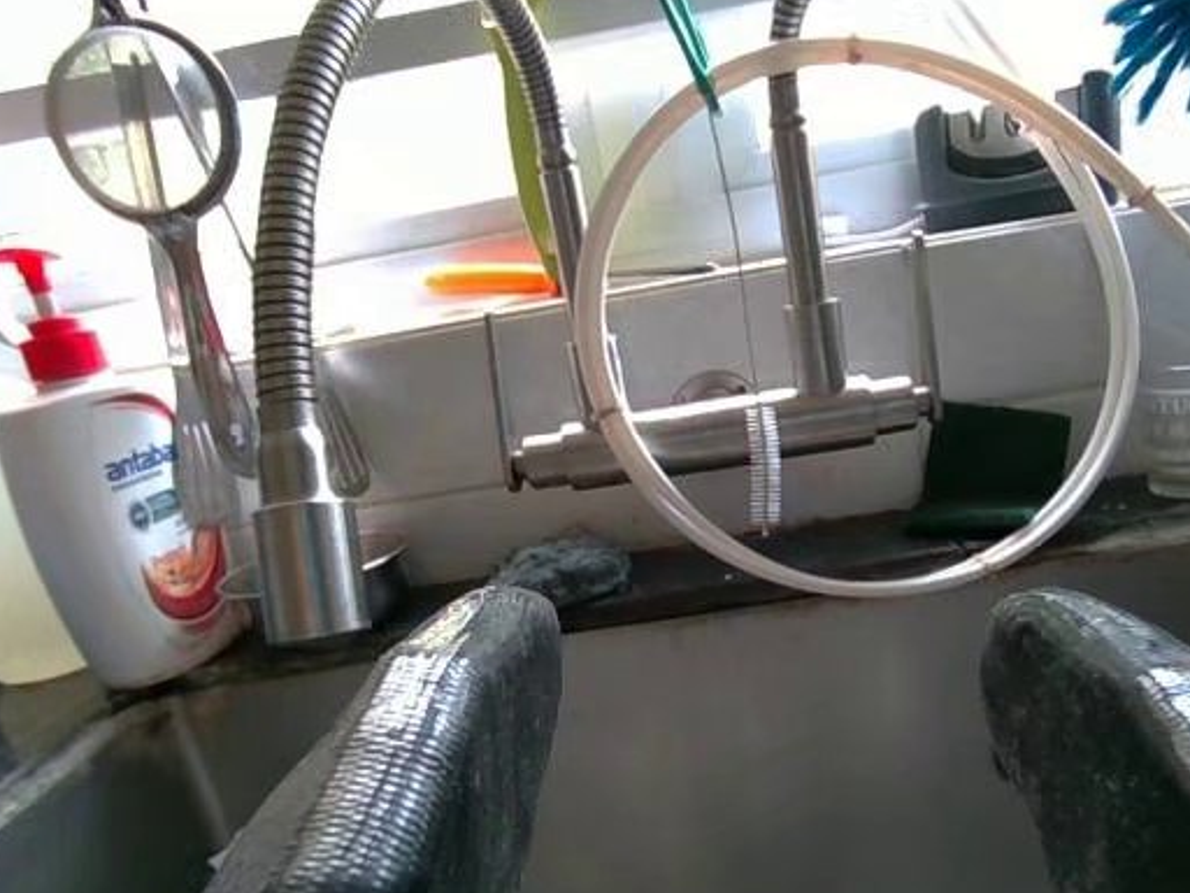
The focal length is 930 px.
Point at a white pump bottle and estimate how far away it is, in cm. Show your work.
Position in the image: (122, 526)
Endpoints: (8, 250), (177, 673)
Size in the image = √((177 - 8)² + (673 - 250)²) = 456 px
Real size ≈ 19.8 cm
Distance = focal length × real size / size in the image = 930 × 19.8 / 456 = 40.4 cm
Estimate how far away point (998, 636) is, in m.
0.101
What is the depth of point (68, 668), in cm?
44.5
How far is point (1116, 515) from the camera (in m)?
0.412
